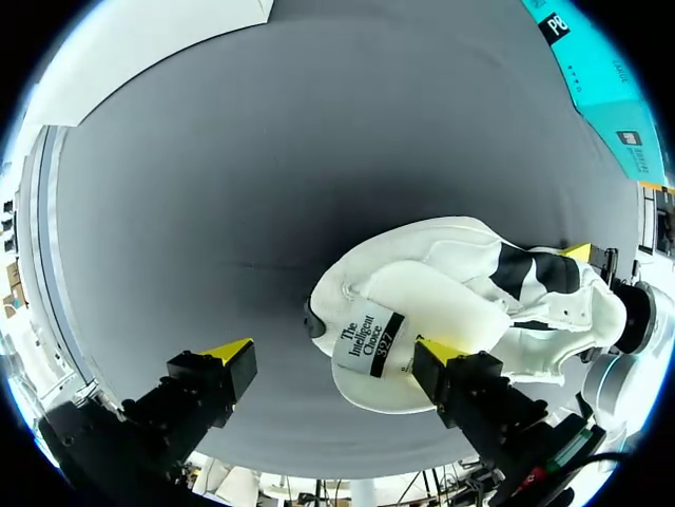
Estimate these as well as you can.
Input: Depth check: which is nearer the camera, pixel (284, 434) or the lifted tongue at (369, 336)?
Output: The lifted tongue at (369, 336)
